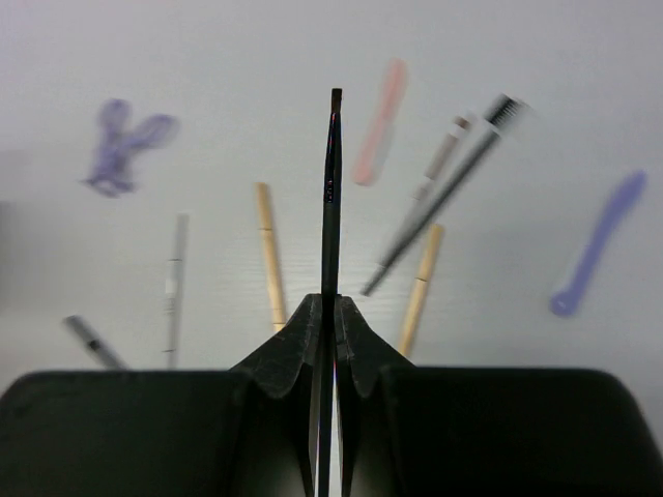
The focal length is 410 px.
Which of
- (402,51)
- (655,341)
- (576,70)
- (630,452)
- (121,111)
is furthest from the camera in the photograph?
(121,111)

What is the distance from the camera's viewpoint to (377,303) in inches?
11.78

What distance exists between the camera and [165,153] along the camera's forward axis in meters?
0.39

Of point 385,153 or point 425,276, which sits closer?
point 425,276

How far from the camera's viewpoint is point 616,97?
0.28 metres

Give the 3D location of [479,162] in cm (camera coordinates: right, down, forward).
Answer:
(11.2, -6.3, 30.1)

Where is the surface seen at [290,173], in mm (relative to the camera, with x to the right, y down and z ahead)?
(-32, -62, 346)

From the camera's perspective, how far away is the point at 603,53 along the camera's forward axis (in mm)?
293

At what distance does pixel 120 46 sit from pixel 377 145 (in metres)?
0.33

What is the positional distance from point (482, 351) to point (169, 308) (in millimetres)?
253

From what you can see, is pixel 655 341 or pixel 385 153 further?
pixel 385 153

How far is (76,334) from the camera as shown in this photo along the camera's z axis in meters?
0.37

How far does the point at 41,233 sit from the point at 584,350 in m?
0.49

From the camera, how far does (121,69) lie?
1.437 ft

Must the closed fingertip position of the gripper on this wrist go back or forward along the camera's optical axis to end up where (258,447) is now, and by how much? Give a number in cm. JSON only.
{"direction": "back", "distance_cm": 9.6}

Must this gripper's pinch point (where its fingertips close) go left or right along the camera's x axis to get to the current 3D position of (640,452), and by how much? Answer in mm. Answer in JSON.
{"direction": "right", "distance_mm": 23}

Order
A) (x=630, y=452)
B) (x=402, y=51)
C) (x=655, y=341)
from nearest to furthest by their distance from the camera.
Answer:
(x=630, y=452) < (x=655, y=341) < (x=402, y=51)

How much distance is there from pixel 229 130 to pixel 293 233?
0.402ft

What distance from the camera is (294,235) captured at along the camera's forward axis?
0.33m

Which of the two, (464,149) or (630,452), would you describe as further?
(464,149)

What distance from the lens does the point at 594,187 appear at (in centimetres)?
27.4

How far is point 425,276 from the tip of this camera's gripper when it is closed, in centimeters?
16.0

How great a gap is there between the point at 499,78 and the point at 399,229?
0.14m

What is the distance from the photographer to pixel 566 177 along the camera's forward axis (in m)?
0.28

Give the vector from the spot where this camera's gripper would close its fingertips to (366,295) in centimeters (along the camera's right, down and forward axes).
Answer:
(2.8, 1.5, 15.4)

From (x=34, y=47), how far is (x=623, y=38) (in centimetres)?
61.4

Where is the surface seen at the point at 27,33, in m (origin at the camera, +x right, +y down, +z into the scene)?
(-0.375, -0.266, 0.504)
